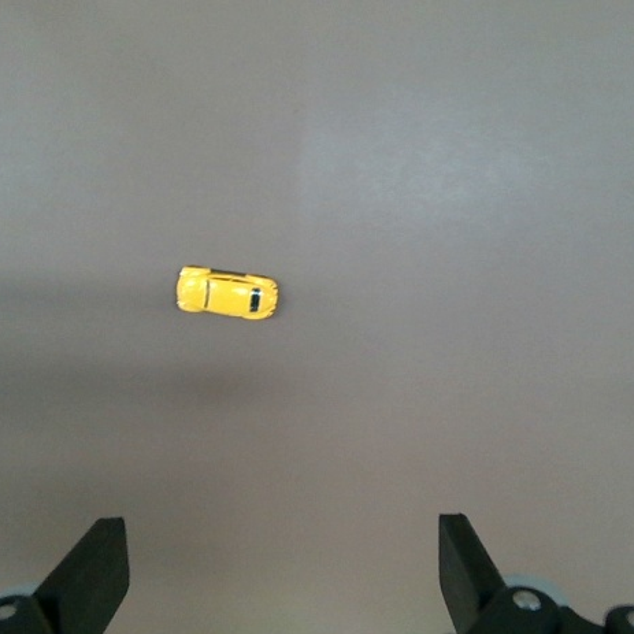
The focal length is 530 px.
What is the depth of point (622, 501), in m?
0.620
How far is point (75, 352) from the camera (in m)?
0.590
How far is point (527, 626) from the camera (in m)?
0.097
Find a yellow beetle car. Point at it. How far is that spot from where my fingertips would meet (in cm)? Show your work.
Where the fingertips would meet: at (284, 523), depth ≈ 16.4 cm
Yellow beetle car: at (204, 290), depth ≈ 54.1 cm
Ahead = object depth - fingertip depth = 54.1 - 16.4 = 37.7 cm
Right of the fingertips ≈ -10.7 cm
Down from the fingertips ≈ -10.0 cm
Distance = √(ahead² + right² + down²) = √(37.7² + (-10.7)² + (-10.0)²) = 40.4 cm
